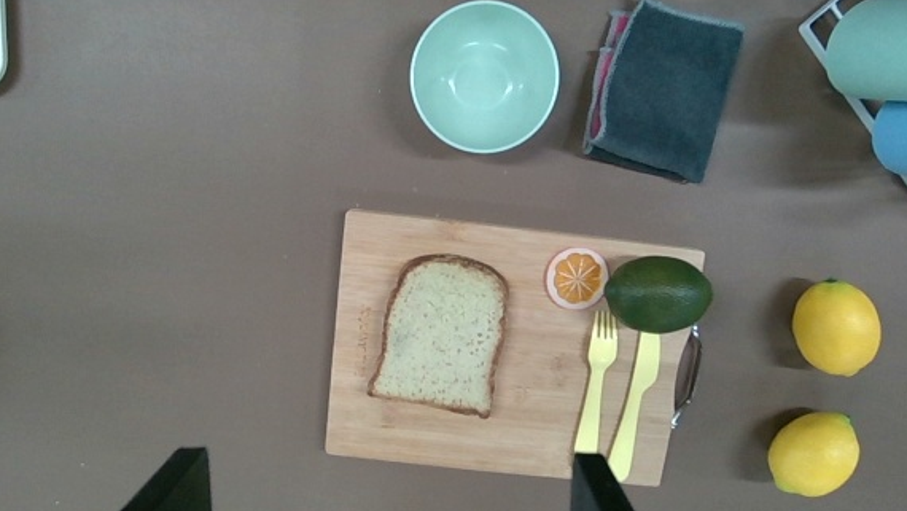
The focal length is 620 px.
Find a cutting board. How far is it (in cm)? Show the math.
Location: (525, 438)
Opposite edges: (498, 471), (525, 229)
Span in the image = sqrt((525 - 498)^2 + (471 - 229)^2) = 244 px
Physical span ≈ 23.8 cm
Depth = focal length * physical span / span in the image = 620 * 23.8 / 244 = 60.5 cm
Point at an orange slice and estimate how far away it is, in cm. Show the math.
Location: (576, 273)
Opposite edges: (576, 249), (576, 309)
Span in the image = 309 - 249 = 60 px
Physical span ≈ 5.6 cm
Depth = focal length * physical span / span in the image = 620 * 5.6 / 60 = 57.9 cm
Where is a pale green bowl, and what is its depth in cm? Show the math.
Location: (484, 61)
Opposite edges: (485, 0), (485, 152)
Span in the image = 152 - 0 = 152 px
Physical span ≈ 12.0 cm
Depth = focal length * physical span / span in the image = 620 * 12.0 / 152 = 48.9 cm
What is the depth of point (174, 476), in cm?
13.2
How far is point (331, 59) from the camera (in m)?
0.542
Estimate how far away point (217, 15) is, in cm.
53.5
